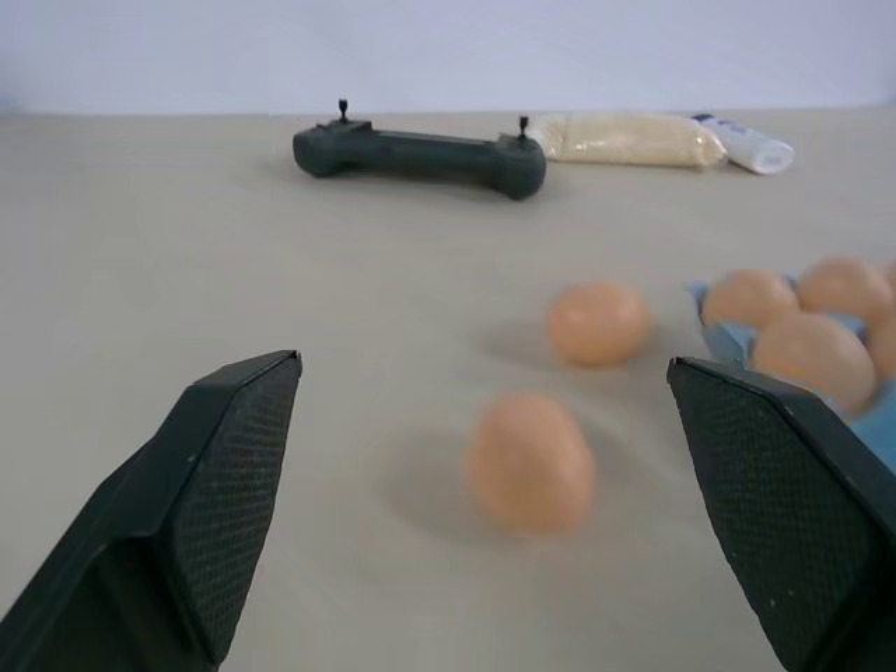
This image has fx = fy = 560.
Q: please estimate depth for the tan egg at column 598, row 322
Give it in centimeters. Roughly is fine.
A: 25
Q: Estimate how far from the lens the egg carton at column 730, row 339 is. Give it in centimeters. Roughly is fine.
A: 23
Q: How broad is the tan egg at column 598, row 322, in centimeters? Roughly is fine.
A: 5
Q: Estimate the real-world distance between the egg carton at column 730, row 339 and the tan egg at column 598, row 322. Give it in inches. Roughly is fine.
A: 2
